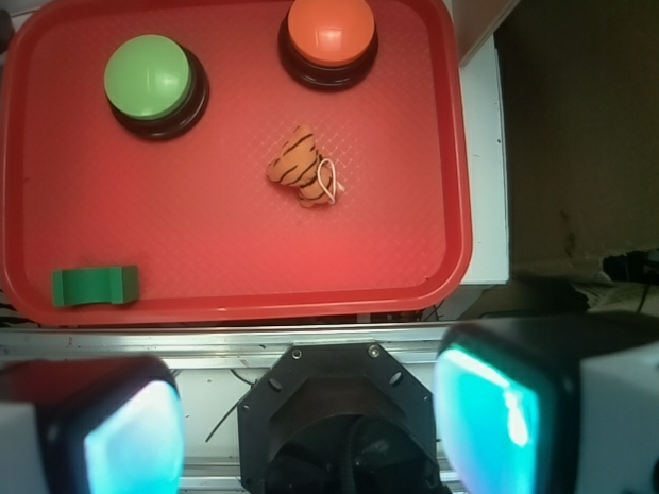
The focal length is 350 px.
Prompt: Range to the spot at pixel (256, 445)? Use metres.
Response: 0.249 metres.

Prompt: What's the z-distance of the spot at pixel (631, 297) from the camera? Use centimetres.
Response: 30.6 centimetres.

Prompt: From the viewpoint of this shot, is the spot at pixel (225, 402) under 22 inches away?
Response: Yep.

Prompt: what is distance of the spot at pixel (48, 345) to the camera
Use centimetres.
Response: 28.2 centimetres.

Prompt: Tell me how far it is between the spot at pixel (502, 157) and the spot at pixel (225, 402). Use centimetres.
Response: 33.1 centimetres.

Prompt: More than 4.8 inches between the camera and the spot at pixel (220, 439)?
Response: Yep.

